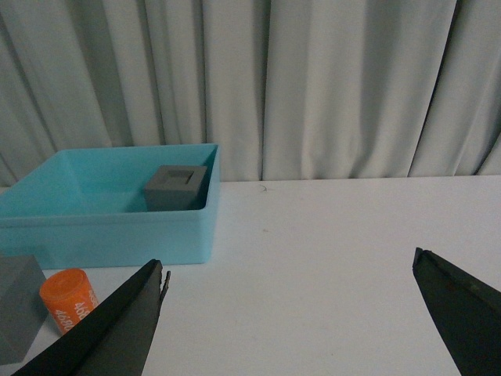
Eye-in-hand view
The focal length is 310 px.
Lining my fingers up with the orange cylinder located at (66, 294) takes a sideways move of 8.1 in to the left.
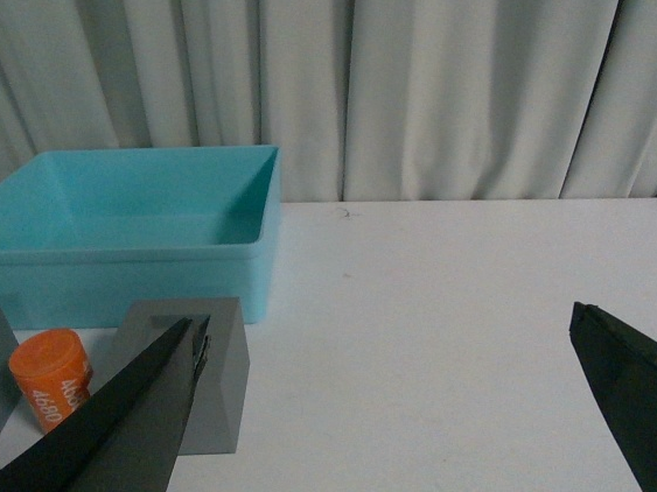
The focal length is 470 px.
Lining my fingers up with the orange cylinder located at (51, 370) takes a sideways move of 8.1 in to the left.
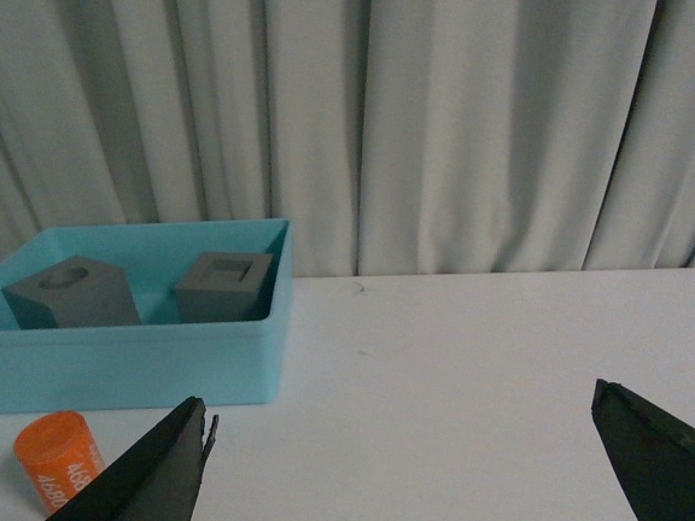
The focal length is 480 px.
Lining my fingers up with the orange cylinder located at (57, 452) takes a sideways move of 8.0 in to the left.
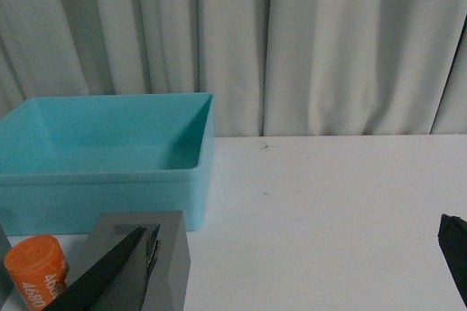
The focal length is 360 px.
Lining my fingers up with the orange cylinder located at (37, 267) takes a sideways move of 8.1 in to the left.
